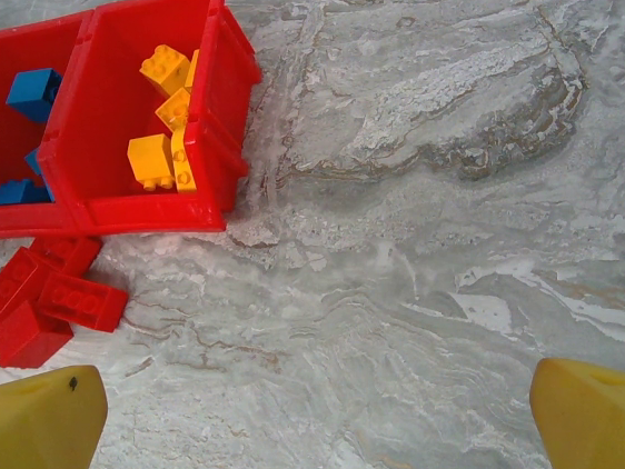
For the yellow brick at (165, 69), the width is 35 millimetres.
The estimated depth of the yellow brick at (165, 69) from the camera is 353 millimetres.
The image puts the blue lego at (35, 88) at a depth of 358 millimetres.
